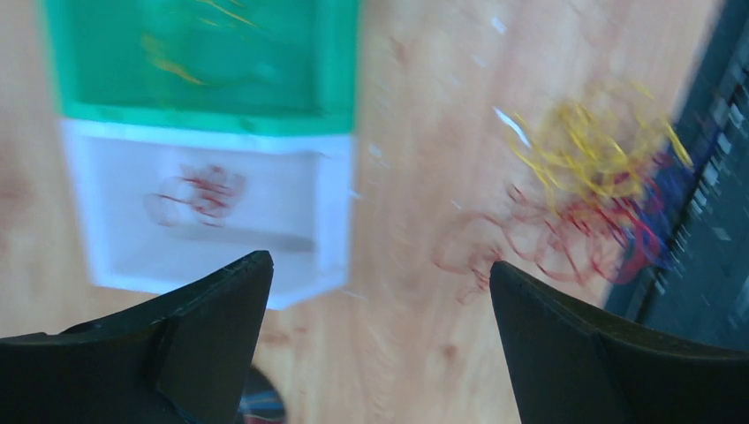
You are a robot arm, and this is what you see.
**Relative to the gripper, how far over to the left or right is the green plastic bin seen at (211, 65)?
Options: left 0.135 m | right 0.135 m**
left 0.135 m

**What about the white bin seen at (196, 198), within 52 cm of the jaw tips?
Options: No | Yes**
Yes

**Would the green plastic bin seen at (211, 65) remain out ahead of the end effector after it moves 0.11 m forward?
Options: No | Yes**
Yes

